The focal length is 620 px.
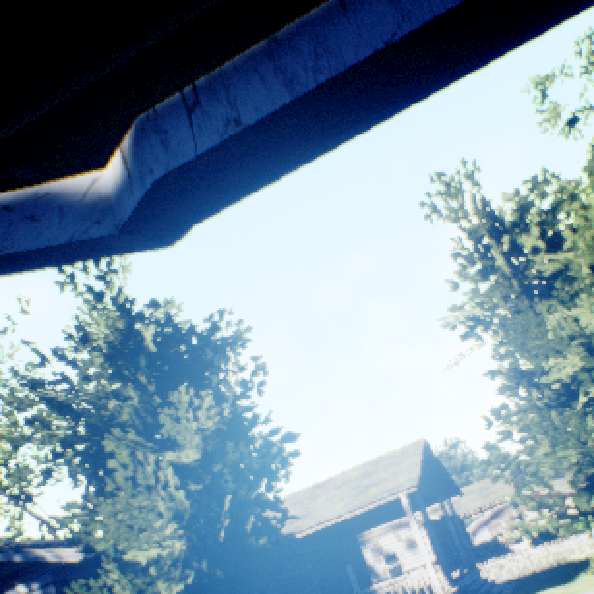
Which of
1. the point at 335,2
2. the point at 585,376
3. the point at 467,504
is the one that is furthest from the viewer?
the point at 467,504

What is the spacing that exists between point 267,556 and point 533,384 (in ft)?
15.2

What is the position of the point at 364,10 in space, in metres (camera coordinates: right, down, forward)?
(0.11, -0.44, 1.05)

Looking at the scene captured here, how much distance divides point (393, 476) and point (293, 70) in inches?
821

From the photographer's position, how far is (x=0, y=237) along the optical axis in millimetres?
1305

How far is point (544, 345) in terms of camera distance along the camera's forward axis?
7.18 m

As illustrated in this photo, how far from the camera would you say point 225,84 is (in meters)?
1.11

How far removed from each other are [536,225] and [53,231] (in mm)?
7888

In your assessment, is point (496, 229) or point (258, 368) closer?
point (496, 229)

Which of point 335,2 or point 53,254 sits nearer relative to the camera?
point 335,2

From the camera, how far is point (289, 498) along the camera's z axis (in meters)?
25.0

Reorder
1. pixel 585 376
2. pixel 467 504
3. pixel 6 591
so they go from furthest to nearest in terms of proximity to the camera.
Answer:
pixel 467 504 → pixel 6 591 → pixel 585 376

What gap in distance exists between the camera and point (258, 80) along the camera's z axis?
1.08 m

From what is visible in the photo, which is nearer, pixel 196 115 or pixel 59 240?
pixel 196 115

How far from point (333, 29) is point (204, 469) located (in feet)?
28.1

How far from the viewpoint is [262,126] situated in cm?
107

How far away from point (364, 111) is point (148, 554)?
8400 mm

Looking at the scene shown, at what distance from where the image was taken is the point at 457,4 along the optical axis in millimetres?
985

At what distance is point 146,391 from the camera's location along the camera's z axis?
9.58m

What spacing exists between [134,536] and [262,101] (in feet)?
25.9

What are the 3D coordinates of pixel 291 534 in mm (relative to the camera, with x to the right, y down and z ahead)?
(-171, 7667, 18949)

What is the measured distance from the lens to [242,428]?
957 centimetres

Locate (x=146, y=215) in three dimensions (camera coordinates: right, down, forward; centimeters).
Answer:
(-27, -14, 117)
